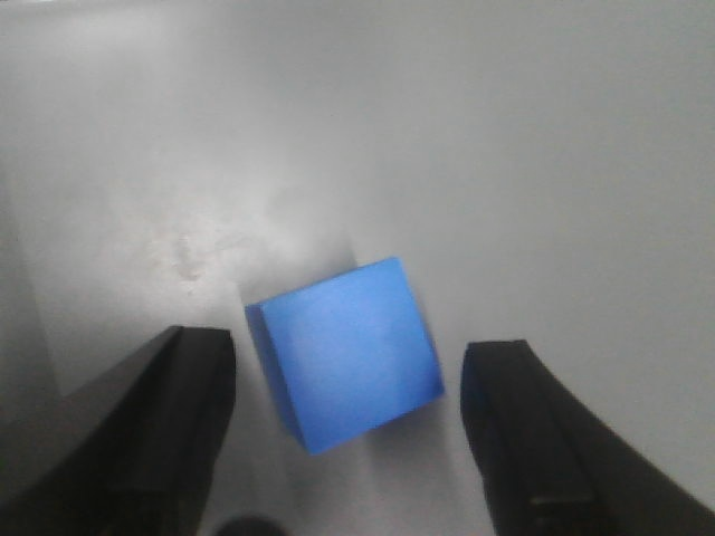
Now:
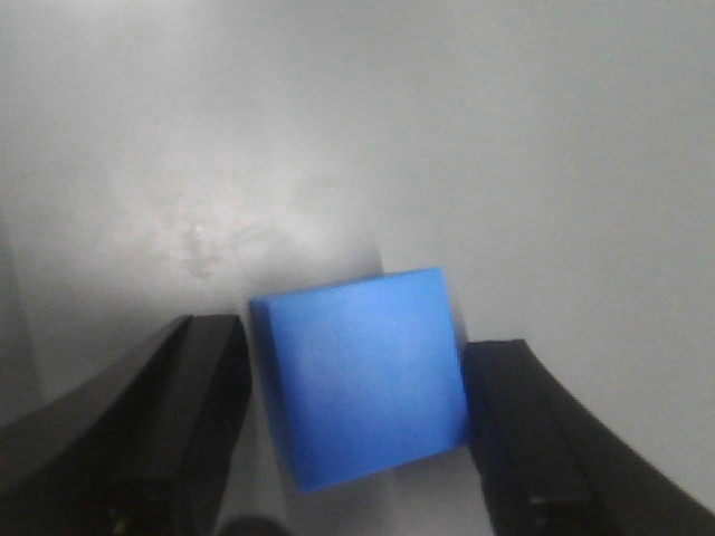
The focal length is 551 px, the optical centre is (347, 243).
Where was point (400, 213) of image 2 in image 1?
[363, 218]
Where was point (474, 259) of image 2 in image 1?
[430, 255]
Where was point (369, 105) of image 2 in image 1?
[331, 125]
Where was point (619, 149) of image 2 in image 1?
[559, 153]
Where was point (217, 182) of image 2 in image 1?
[201, 197]
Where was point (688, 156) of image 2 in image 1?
[623, 157]
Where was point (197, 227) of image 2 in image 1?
[185, 236]
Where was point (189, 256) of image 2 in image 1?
[179, 261]
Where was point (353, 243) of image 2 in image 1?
[322, 245]
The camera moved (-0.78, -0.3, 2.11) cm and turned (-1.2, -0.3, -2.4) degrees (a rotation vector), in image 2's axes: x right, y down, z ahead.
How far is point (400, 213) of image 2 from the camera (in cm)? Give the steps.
Same point in image 1: (363, 218)
Lens distortion: small
Without the rotation = (363, 218) rotated by (1.2, 0.3, 2.4) degrees = (367, 207)
Shift in x = 367 - 400 = -33 px
Pixels from centre = 367 - 347 = 20 px
Depth = (focal length × move right - pixels from centre × move ahead) / shift = (551 × (-0.78) - 20 × 2.11) / (-33) = (-429.78 - 42.2) / (-33) = -471.98 / (-33) = 14.3 cm
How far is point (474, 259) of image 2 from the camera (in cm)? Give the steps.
Same point in image 1: (430, 255)
Lens distortion: small
Without the rotation = (430, 255) rotated by (1.2, 0.3, 2.4) degrees = (433, 247)
Shift in x = 433 - 474 = -41 px
Pixels from centre = 433 - 347 = 86 px
Depth = (focal length × move right - pixels from centre × move ahead) / shift = (551 × (-0.78) - 86 × 2.11) / (-41) = (-429.78 - 181.46) / (-41) = -611.24 / (-41) = 14.9 cm
